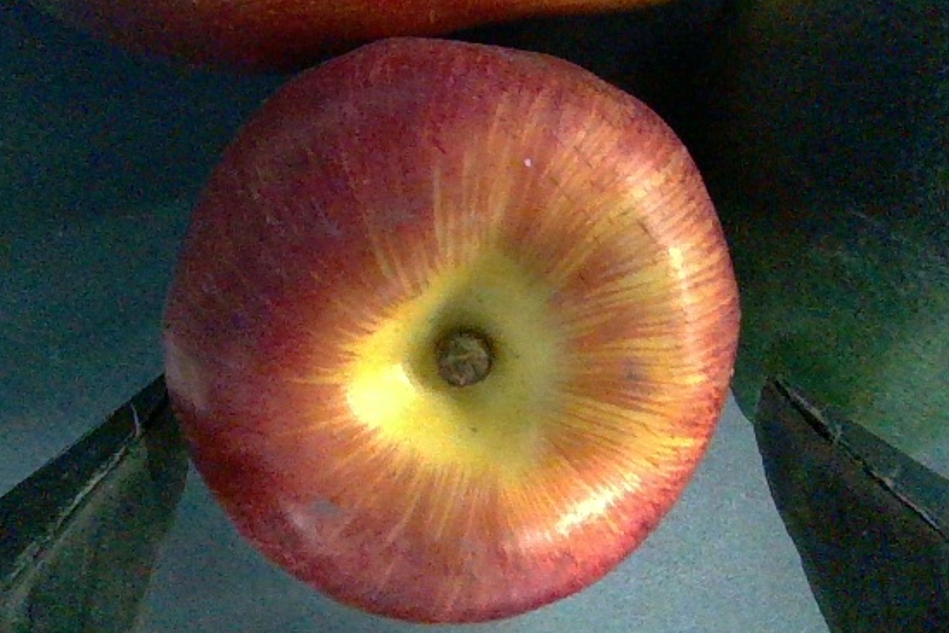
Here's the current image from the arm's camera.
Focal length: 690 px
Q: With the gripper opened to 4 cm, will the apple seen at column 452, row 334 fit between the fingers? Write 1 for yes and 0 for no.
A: 0
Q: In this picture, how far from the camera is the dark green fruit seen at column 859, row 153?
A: 8.5 cm.
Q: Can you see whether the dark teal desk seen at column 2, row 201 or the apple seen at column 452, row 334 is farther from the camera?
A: The dark teal desk.
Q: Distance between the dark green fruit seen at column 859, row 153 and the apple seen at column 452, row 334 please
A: 5.7 cm.
